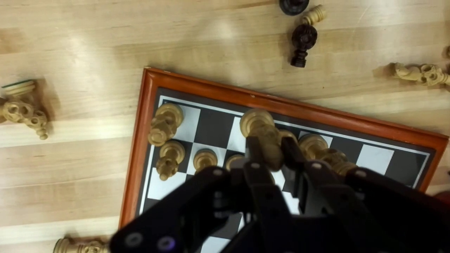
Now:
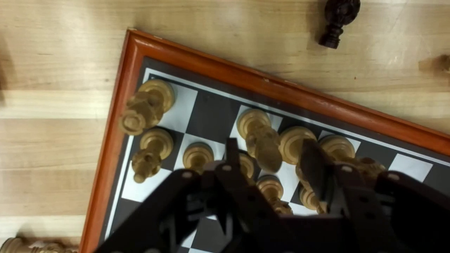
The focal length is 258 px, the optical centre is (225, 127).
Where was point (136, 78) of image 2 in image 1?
[153, 104]
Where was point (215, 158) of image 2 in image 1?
[218, 160]
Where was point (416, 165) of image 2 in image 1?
[380, 152]
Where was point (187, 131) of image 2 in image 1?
[195, 141]
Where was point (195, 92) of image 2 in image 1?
[199, 110]
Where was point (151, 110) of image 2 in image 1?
[168, 127]
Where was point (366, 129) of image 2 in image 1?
[335, 127]
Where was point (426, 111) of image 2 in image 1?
[385, 108]
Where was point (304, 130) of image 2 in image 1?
[287, 132]
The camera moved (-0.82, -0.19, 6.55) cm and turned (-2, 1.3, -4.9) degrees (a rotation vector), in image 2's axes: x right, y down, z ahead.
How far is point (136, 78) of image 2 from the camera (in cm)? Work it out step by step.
In image 1: (153, 104)
Lens distortion: small
Corrected for the turn = (153, 104) rotated by (2, -1.3, 4.9) degrees = (149, 88)
Parallax in x = 149 - 136 = 13 px
Pixels from centre = 149 - 225 = -76 px
Depth = (focal length * move right - pixels from centre * move ahead) / parallax = (258 * (-0.82) - (-76) * 6.55) / 13 = (-211.56 - (-497.8)) / 13 = 286.24 / 13 = 22.0 cm
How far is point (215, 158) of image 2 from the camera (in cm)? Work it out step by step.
In image 1: (218, 160)
Lens distortion: small
Corrected for the turn = (218, 160) rotated by (2, -1.3, 4.9) degrees = (210, 150)
Parallax in y = 150 - 158 = -8 px, too small to triangulate
Estimated depth ≈ 24.0 cm
